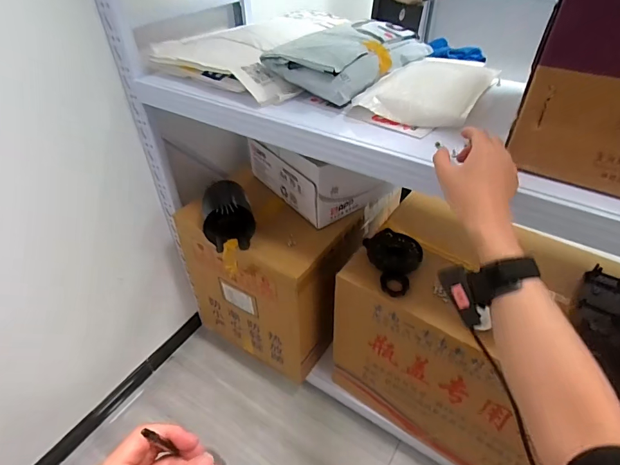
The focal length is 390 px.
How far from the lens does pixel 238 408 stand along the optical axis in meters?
1.227

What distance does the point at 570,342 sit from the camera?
0.364 m

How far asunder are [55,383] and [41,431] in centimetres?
12.7

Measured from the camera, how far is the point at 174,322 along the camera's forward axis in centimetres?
132.1

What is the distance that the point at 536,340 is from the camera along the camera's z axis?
1.235 feet

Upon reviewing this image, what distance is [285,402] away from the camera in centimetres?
124.2

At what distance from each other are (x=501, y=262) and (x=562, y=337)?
87mm

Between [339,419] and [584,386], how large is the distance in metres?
0.959

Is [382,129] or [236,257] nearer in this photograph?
[382,129]

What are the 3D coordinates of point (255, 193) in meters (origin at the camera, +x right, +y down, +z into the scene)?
(-0.178, -0.126, 1.254)

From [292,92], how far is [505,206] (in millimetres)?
468

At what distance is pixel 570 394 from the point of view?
340 mm

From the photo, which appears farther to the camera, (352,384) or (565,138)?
(352,384)

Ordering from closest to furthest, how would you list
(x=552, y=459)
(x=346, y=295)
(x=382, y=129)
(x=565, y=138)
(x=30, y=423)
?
(x=552, y=459), (x=565, y=138), (x=382, y=129), (x=346, y=295), (x=30, y=423)

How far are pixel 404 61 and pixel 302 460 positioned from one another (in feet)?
3.554

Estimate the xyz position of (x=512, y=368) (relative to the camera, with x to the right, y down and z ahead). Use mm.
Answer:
(202, 135, 385)

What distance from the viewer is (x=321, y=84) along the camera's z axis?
67.9 centimetres

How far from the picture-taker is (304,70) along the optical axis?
2.259 feet

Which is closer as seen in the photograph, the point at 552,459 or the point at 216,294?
the point at 552,459

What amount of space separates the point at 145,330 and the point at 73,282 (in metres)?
0.313

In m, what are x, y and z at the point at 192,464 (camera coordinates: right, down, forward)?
(-0.086, 0.171, 0.285)

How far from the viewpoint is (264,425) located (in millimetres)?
1189

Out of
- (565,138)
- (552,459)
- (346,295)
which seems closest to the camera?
(552,459)
